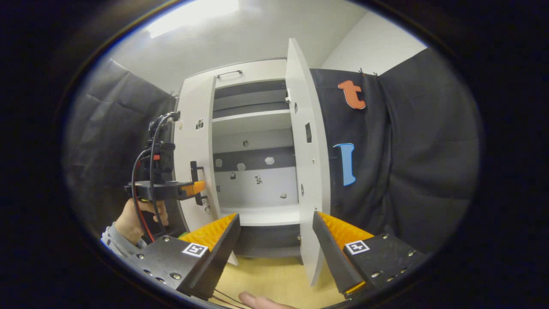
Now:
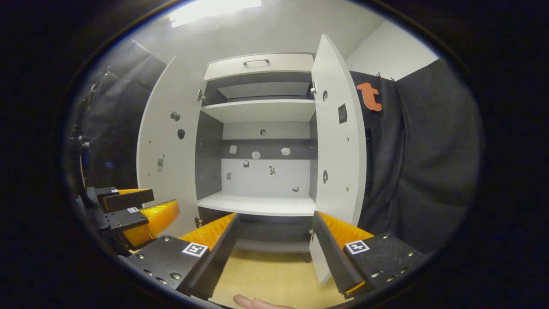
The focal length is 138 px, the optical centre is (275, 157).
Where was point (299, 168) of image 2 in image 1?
[284, 175]
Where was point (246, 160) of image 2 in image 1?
[232, 172]
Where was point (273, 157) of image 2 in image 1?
[258, 167]
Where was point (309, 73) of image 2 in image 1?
[283, 80]
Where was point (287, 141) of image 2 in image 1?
[270, 150]
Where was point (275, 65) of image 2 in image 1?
[248, 75]
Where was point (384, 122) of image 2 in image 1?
[368, 120]
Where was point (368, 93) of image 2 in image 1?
[350, 91]
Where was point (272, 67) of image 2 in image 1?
[245, 78]
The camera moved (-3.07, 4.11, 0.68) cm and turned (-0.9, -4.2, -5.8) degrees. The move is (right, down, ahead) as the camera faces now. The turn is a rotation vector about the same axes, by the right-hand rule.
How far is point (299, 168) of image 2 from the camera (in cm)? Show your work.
In image 1: (284, 175)
Lens distortion: small
Corrected for the turn = (284, 175) rotated by (0.9, 4.2, 5.8) degrees = (292, 174)
Shift in x = 292 − 299 = -7 px, too small to triangulate
Depth ≈ 70.3 cm
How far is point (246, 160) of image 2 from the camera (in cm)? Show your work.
In image 1: (232, 172)
Lens distortion: small
Corrected for the turn = (232, 172) rotated by (0.9, 4.2, 5.8) degrees = (242, 166)
Shift in y = 166 − 160 = 6 px, too small to triangulate
Depth ≈ 72.2 cm
